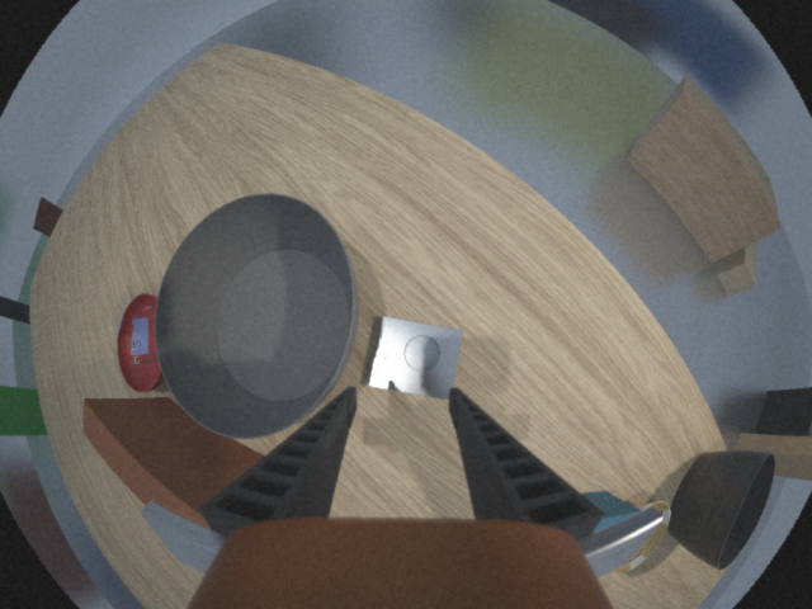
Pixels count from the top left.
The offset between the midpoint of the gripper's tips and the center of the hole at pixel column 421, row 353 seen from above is 29 mm.
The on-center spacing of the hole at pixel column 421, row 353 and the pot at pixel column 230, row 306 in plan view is 130 mm.
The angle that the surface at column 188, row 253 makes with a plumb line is 5°.
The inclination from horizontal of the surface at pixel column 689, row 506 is 81°.
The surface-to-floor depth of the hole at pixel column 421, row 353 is 6 mm.
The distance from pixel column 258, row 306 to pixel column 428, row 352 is 158 mm.
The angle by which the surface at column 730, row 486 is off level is 88°.
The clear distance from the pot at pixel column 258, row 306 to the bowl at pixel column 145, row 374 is 37 mm.
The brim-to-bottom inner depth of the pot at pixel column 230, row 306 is 67 mm.
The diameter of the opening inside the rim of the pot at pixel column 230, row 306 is 173 mm.
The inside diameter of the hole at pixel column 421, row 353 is 29 mm.
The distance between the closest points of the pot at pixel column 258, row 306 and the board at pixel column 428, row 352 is 21 mm.
